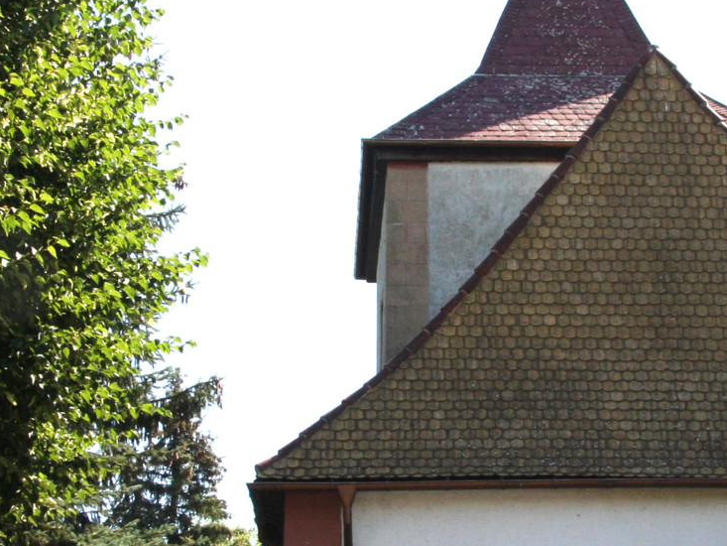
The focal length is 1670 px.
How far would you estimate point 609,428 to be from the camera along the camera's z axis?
657 inches

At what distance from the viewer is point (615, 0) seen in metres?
25.7

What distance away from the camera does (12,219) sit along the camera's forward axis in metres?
8.59

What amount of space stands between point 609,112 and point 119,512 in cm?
1095

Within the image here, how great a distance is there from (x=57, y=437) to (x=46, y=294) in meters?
0.96

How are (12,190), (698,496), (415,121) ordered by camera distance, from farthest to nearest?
1. (415,121)
2. (698,496)
3. (12,190)

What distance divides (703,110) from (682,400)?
11.8 ft

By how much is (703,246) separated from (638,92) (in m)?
2.02

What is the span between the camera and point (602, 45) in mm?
24843

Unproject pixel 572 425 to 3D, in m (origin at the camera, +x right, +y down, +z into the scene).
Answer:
(2.11, 1.54, 16.72)

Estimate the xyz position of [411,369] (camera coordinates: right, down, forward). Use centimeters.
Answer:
(49, 100, 1720)

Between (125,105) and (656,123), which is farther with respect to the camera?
(656,123)

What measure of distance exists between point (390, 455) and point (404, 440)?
0.22 meters

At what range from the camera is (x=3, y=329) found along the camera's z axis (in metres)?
8.96

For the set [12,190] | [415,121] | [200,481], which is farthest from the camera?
[200,481]

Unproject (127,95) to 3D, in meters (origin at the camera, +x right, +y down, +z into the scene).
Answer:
(-1.41, -1.06, 10.09)

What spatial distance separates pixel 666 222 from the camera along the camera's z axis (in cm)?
1813

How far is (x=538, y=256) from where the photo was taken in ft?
58.6

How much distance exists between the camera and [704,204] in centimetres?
1825

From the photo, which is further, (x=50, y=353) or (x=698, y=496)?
(x=698, y=496)

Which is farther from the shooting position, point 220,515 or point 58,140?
point 220,515

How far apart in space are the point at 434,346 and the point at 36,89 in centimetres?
880

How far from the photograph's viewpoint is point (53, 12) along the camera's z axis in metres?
9.69
